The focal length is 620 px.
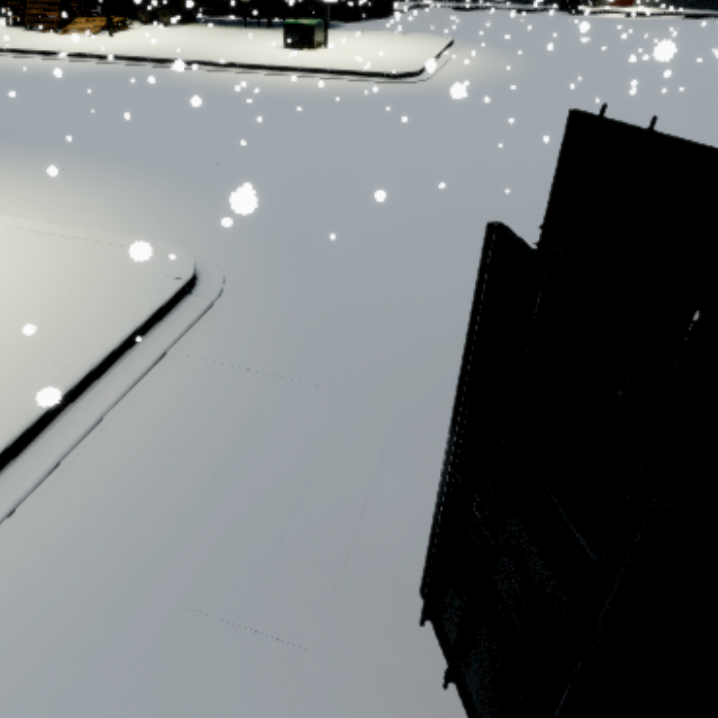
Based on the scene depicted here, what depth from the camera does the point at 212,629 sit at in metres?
4.50

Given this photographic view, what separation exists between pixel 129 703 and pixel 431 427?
3.75 metres

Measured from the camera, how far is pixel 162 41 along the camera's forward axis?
88.4 ft

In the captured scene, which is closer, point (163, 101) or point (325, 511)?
point (325, 511)

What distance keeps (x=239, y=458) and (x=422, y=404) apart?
6.89 ft

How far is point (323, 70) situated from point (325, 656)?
2175 centimetres

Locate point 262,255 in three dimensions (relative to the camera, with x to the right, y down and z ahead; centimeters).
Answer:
(-158, -167, 979)

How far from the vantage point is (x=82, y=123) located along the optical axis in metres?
16.1

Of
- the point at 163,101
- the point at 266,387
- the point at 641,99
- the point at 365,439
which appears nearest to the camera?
the point at 365,439

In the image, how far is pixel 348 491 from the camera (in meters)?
5.73

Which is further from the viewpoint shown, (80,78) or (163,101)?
(80,78)

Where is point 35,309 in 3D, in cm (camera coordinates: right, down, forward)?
(-416, -63, 752)

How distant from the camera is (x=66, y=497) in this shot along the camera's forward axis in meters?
5.40

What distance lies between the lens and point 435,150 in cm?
1497

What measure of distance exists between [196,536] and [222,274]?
476 centimetres

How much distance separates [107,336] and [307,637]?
428 centimetres

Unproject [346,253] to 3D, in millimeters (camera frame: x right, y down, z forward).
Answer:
(-254, -1706, 9985)

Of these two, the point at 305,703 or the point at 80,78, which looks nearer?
the point at 305,703

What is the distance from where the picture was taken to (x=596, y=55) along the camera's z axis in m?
27.5

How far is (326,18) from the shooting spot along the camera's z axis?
25.4 meters

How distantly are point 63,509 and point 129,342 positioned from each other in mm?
2462

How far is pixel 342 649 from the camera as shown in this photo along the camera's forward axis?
4.49 m

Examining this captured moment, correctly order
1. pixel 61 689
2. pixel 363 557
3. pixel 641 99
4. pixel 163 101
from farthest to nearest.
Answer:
pixel 641 99 > pixel 163 101 > pixel 363 557 > pixel 61 689
